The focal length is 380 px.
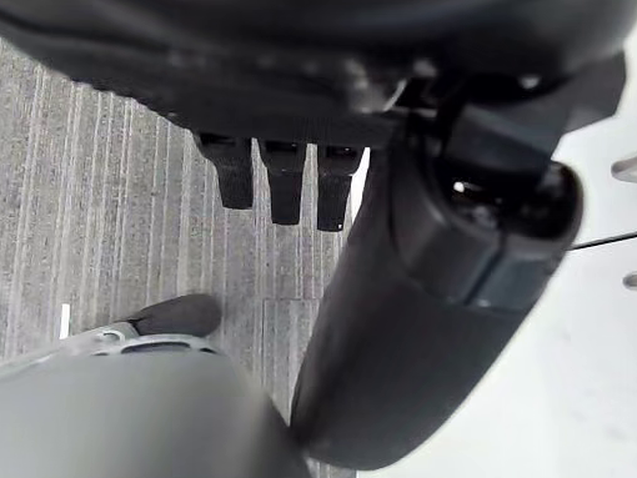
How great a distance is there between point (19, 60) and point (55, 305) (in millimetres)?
366

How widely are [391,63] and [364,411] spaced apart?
62 mm

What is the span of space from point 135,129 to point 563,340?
24.89 inches

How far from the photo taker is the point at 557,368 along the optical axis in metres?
0.26

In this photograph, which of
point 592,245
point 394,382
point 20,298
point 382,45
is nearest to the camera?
point 382,45

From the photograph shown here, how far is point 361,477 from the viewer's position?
632 millimetres

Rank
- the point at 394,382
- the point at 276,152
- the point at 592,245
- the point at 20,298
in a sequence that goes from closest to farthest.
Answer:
the point at 394,382
the point at 276,152
the point at 592,245
the point at 20,298

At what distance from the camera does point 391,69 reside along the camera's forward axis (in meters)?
0.05

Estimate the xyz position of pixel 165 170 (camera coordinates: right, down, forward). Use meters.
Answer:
(-0.240, -0.109, 0.619)

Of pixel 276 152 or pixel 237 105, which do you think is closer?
pixel 237 105

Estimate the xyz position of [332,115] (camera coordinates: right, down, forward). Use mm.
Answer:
(2, -20, 61)

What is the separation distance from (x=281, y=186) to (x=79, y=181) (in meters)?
0.54

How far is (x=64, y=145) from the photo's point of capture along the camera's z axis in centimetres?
58.7

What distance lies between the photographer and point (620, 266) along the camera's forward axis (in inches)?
8.25

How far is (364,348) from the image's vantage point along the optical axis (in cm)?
6.6

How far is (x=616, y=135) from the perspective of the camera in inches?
8.22

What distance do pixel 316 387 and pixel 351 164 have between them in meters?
0.06

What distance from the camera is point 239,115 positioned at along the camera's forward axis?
66 millimetres

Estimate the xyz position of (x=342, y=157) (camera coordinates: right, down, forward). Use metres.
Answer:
(0.007, -0.022, 0.102)

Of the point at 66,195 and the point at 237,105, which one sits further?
the point at 66,195

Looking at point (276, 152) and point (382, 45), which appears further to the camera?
point (276, 152)

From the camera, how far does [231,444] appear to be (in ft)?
0.28

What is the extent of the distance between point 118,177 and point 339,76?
0.63 metres
